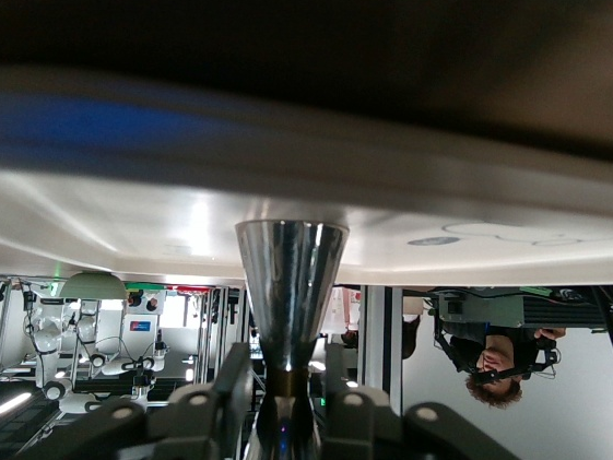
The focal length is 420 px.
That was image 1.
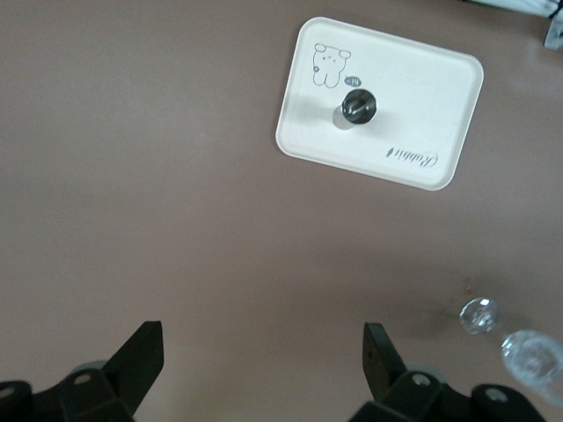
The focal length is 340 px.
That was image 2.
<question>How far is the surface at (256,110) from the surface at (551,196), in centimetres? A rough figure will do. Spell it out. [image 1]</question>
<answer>Five centimetres</answer>
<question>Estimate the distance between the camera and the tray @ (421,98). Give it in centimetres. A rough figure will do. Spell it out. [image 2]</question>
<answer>Fifty-six centimetres</answer>
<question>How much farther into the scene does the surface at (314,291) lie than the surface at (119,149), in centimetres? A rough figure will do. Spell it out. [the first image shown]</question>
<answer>Nine centimetres</answer>
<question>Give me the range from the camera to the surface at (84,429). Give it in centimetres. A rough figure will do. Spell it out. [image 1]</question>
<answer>Ten centimetres</answer>
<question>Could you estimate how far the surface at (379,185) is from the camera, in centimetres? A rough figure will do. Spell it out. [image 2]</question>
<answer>Fifty-nine centimetres</answer>
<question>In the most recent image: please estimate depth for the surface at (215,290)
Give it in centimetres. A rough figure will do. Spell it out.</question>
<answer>Sixty-one centimetres</answer>
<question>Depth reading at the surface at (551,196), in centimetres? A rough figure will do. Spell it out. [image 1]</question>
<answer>Seven centimetres</answer>
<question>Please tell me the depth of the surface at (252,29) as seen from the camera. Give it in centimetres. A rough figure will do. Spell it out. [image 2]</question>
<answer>Fifty-four centimetres</answer>
